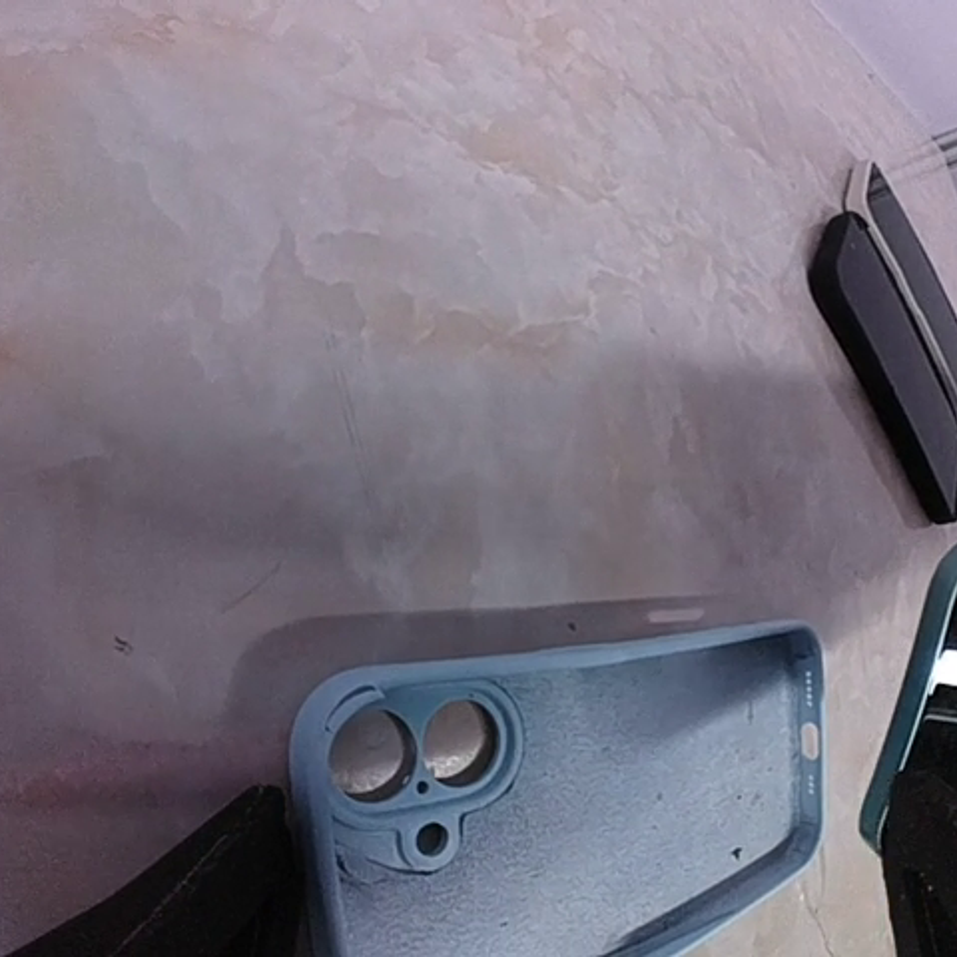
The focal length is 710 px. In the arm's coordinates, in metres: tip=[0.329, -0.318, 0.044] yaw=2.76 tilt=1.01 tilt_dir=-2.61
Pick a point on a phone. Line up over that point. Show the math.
Phone: at (868, 198)
Where the gripper would land: (458, 799)
Offset right in the picture ≈ 0.221 m
Offset up in the picture ≈ 0.245 m
Picture right, in the arm's axes = (cos(yaw), sin(yaw)) = (cos(2.76), sin(2.76)) = (-0.928, 0.372)
Picture up, in the arm's axes = (-sin(yaw), cos(yaw)) = (-0.372, -0.928)
Move = offset right × picture right + offset up × picture up = 0.221 × (-0.928, 0.372) + 0.245 × (-0.372, -0.928) = (-0.296, -0.145) m
Goal = tip + move = (0.329, -0.318) + (-0.296, -0.145) = (0.033, -0.463) m
Length of the move = √((-0.296)² + (-0.145)²) = 0.330 m
Lined up to begin with (within 0.02 m)? 0.330 ≥ 0.02, so no
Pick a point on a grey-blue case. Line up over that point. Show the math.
Grey-blue case: at (642, 802)
Where the gripper would land: (458, 799)
Offset right in the picture ≈ 0.048 m
Offset up in the picture ≈ -0.007 m
Picture right, in the arm's axes = (cos(yaw), sin(yaw)) = (cos(2.76), sin(2.76)) = (-0.928, 0.372)
Picture up, in the arm's axes = (-sin(yaw), cos(yaw)) = (-0.372, -0.928)
Move = offset right × picture right + offset up × picture up = 0.048 × (-0.928, 0.372) + (-0.007) × (-0.372, -0.928) = (-0.042, 0.024) m
Goal = tip + move = (0.329, -0.318) + (-0.042, 0.024) = (0.287, -0.294) m
Length of the move = √((-0.042)² + 0.024²) = 0.048 m
Lined up to begin with (within 0.02 m)? 0.048 ≥ 0.02, so no
